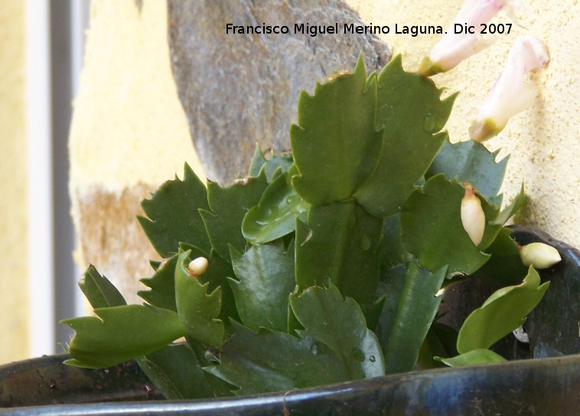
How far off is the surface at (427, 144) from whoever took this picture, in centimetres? Roughly 29.0cm.
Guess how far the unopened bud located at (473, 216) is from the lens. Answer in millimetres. Around 278mm.
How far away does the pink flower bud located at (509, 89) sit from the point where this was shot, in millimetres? The camera is 329mm from the pink flower bud located at (509, 89).
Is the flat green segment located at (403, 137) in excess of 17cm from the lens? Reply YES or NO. YES
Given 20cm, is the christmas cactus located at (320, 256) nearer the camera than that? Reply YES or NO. NO
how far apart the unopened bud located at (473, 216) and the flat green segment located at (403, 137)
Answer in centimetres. Close to 3.3cm.
